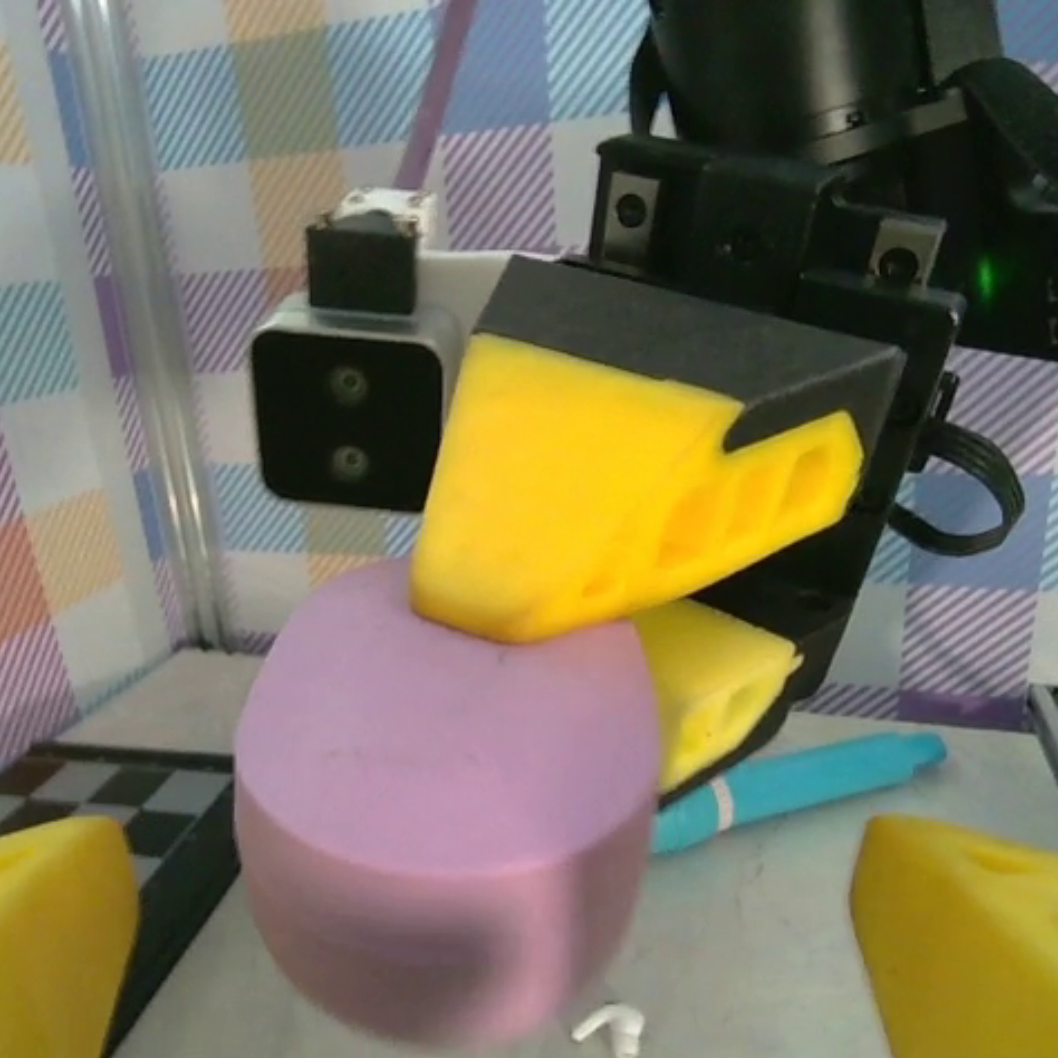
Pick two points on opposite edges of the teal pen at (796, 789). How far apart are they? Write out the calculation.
Actual size ~ 3.2 cm
Edge pixels: (786, 756), (802, 809)
Size in the image = sqrt((802 - 786)**2 + (809 - 756)**2) = 55 px
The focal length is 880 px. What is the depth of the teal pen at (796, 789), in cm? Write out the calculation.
Depth = focal length * actual size / size in the image = 880 * 3.2 / 55 = 51.2 cm
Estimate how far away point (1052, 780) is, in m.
0.545
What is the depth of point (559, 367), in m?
0.100
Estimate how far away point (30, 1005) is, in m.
0.075
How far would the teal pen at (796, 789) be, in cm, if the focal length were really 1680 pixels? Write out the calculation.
Depth = focal length * actual size / size in the image = 1680 * 3.2 / 55 = 97.7 cm
